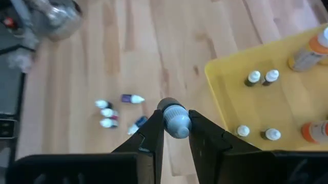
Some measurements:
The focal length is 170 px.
- What is the Euclidean distance between the tray at x=287, y=102 and the point at x=105, y=42, in meters? Reply in plain English.
- Straight-line distance, the tray at x=287, y=102 to the point at x=105, y=42: 0.42 meters.
- Of the two, the point at x=184, y=171 and the point at x=9, y=76, which one is farther back? Answer in a sentence.
- Looking at the point at x=184, y=171 and the point at x=9, y=76, the one further back is the point at x=9, y=76.
- I need to know which is nearer the camera, the tray at x=287, y=102 or the point at x=137, y=33. Answer in a sentence.
- For the tray at x=287, y=102 versus the point at x=137, y=33, closer to the camera is the tray at x=287, y=102.
- Has the point at x=63, y=29 got more than 0.24 meters of space between it and the camera? (yes/no)
- yes
- how far away is the point at x=105, y=42 from the camera in this shot
(in meters) Answer in a sentence.
- The camera is separated from the point at x=105, y=42 by 0.43 meters.
- Roughly how far is the point at x=9, y=76 from the point at x=137, y=33 in the actual scene, in meters? Answer in a sentence.
- The vector from the point at x=9, y=76 to the point at x=137, y=33 has a length of 0.38 meters.
